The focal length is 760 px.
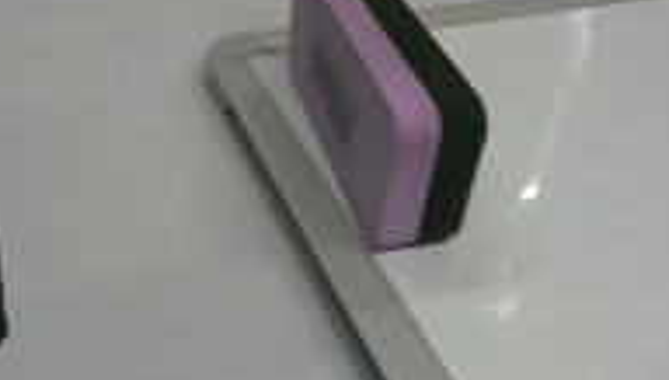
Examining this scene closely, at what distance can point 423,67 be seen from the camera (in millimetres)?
223

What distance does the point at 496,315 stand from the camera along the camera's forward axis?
0.733 feet

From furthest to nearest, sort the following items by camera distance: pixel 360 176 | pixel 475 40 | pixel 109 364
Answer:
pixel 475 40, pixel 360 176, pixel 109 364

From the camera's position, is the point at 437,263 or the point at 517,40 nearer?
the point at 437,263

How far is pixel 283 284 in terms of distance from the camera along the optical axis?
23.4cm

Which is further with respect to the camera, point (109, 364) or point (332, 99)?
point (332, 99)

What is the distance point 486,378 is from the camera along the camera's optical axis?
20.7cm

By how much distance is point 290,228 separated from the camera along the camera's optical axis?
252mm

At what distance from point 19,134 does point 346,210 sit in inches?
5.05

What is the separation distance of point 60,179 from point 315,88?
0.096m

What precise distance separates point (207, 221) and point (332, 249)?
46 millimetres

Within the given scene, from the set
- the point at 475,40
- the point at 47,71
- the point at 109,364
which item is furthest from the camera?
the point at 475,40

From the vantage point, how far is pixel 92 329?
21.4 cm

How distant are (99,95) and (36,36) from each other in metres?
0.059

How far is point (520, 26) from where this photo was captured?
1.170ft

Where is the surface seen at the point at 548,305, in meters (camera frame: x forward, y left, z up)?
(0.228, -0.062, -0.033)

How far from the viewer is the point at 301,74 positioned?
288mm

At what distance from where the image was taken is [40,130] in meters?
0.280

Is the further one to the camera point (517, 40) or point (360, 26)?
point (517, 40)

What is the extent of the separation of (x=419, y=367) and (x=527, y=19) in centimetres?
21.7

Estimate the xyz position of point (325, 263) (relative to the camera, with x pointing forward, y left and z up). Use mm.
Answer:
(229, 3, -22)

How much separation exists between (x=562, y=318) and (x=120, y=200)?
0.478ft

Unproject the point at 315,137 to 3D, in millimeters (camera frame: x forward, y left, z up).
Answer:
(278, 7, 19)
